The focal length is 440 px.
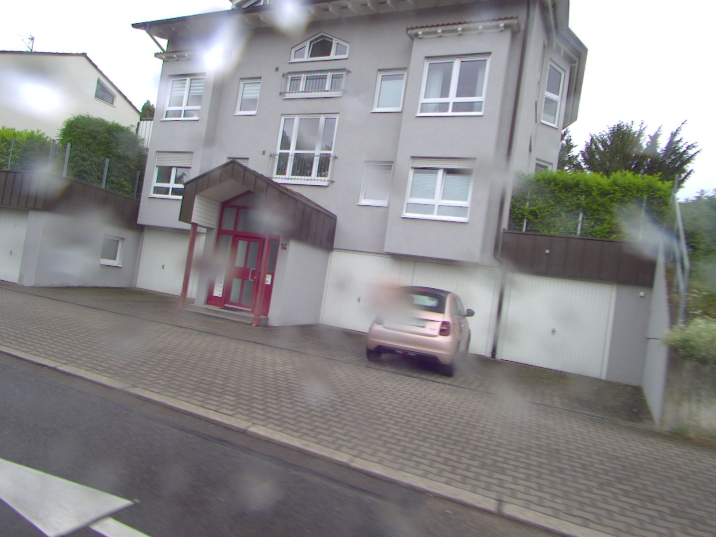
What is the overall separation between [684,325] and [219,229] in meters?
10.9

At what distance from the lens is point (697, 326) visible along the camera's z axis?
251 inches

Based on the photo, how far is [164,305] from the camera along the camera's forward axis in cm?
1310

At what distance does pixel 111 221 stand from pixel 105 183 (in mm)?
1528

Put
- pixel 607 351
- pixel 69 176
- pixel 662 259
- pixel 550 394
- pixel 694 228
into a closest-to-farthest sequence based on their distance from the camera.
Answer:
1. pixel 550 394
2. pixel 694 228
3. pixel 662 259
4. pixel 607 351
5. pixel 69 176

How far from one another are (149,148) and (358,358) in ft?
47.2

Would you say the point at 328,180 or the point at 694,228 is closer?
the point at 694,228

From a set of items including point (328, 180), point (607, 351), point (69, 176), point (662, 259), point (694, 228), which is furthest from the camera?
point (69, 176)

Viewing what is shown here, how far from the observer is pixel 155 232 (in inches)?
660

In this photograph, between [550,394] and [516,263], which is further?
[516,263]

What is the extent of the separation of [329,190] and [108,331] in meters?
7.94

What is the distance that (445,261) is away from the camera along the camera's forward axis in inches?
492

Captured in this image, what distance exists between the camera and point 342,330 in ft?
42.5

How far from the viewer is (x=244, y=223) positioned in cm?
1340

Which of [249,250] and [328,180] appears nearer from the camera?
[249,250]

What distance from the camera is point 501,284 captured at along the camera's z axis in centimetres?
1183

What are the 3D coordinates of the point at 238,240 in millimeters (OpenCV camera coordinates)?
(-3425, -765, 12588)

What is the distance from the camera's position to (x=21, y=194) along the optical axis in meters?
13.7

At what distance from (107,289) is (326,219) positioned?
844 cm

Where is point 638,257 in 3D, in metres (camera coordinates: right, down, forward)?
(6.61, -0.25, 10.58)

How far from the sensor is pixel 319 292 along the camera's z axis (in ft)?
44.8

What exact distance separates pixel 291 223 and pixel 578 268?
286 inches

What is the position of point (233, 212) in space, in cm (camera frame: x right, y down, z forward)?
(-374, -162, 1323)
